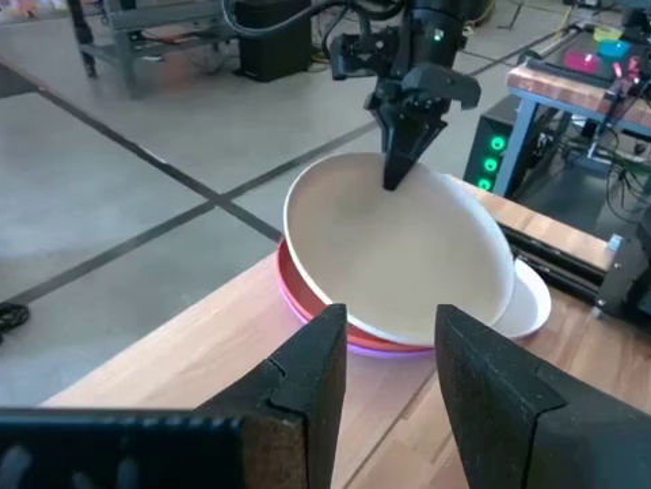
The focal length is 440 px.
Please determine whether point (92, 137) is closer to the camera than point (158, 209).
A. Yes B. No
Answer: B
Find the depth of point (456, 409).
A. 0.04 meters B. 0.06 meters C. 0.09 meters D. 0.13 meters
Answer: C
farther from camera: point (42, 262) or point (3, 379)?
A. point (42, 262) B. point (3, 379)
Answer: A
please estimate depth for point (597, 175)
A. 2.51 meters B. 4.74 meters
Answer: A
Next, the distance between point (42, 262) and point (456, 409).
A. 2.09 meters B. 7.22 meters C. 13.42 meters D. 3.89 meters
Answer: A
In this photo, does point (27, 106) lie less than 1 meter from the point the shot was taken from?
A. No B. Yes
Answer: A
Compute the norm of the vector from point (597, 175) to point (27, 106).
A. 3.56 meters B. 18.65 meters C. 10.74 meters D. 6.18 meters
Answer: A
